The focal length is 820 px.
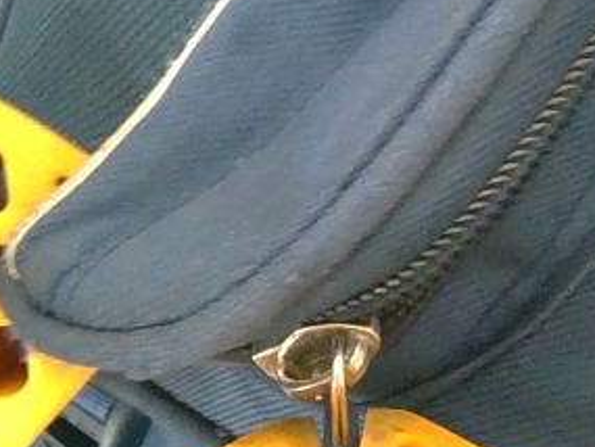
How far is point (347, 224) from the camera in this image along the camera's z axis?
9.1 centimetres

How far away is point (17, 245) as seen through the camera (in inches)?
4.38

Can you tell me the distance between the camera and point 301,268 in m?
0.091

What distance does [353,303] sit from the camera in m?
0.095

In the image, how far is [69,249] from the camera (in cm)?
10.8
